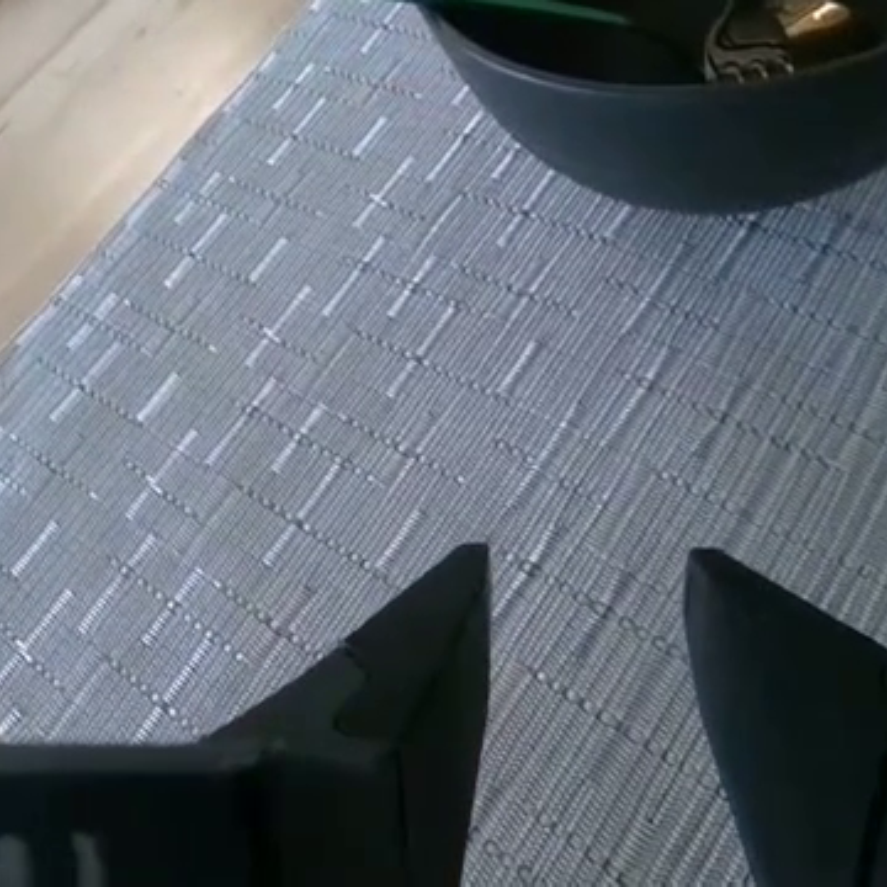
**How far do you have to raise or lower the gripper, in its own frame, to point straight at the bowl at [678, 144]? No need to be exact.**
up 6 cm

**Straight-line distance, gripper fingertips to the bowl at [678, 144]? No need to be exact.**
roughly 9 cm

